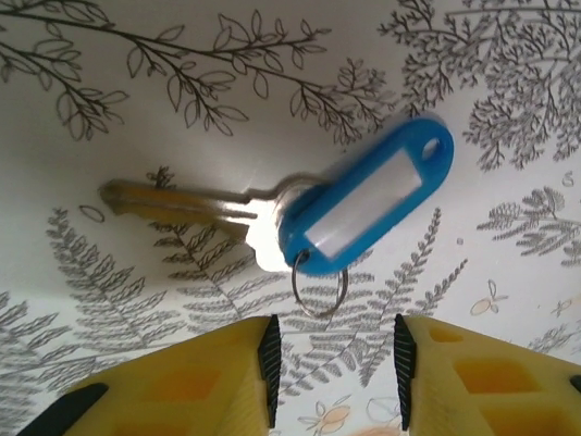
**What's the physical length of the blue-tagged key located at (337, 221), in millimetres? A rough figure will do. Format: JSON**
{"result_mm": 49}

